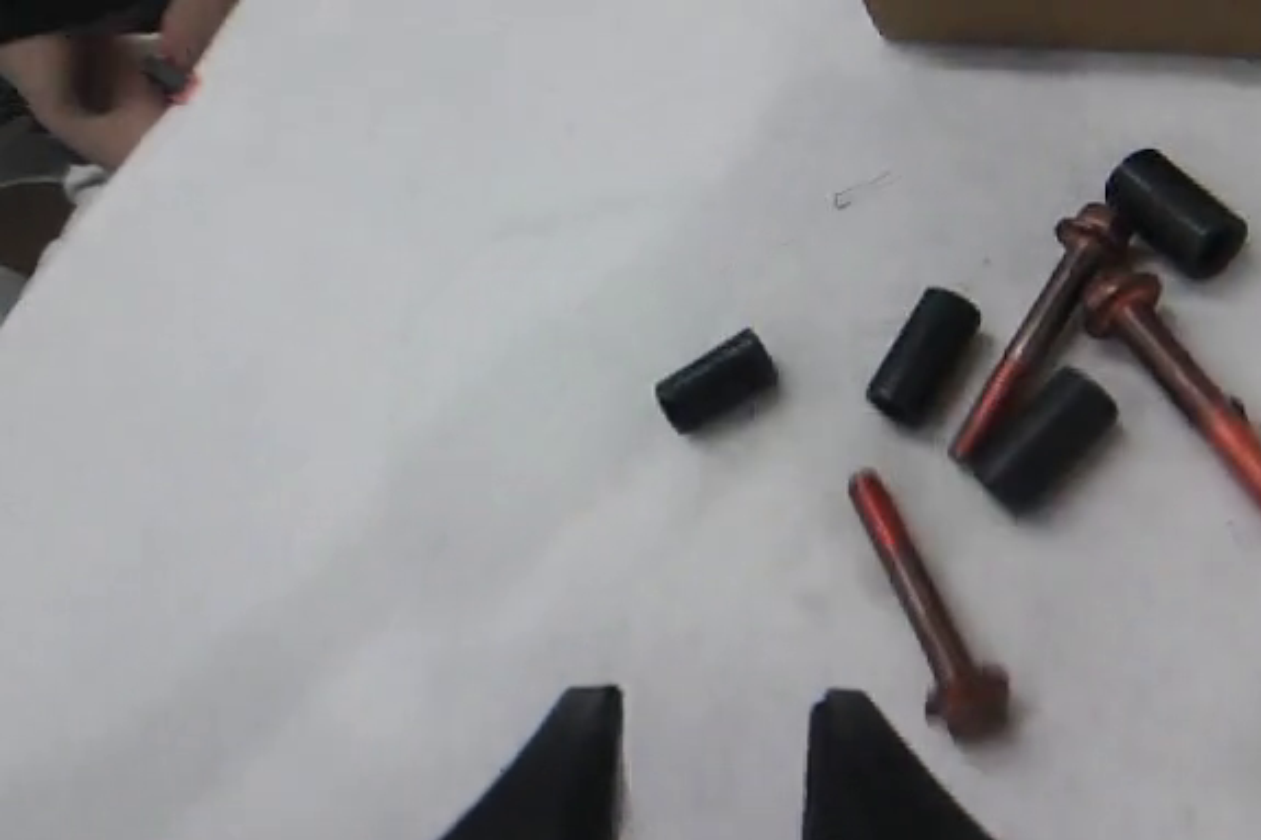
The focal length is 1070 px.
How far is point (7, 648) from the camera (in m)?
0.465
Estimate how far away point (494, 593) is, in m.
0.342
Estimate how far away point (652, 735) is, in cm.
29.3
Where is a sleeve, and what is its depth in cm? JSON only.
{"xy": [716, 380], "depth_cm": 31.6}
